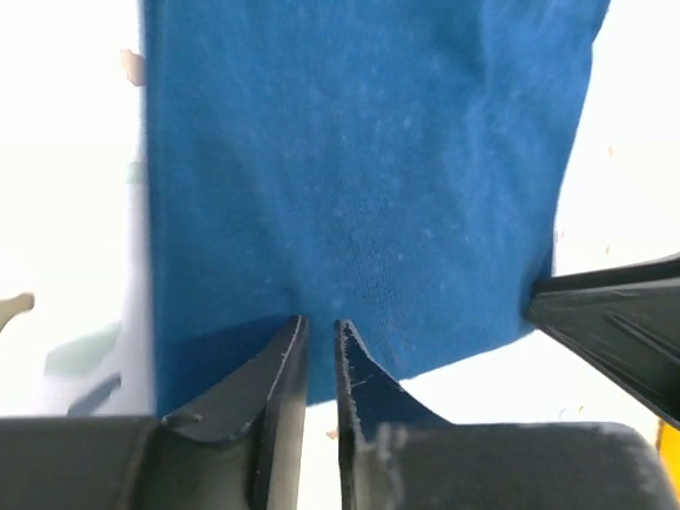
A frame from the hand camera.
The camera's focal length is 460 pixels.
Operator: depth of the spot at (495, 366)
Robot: 0.263 metres
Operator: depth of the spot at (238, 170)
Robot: 0.145 metres
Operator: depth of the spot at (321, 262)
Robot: 0.171 metres
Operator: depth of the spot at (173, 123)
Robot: 0.132 metres
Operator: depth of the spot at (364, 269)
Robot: 0.184 metres
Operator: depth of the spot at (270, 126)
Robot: 0.149 metres
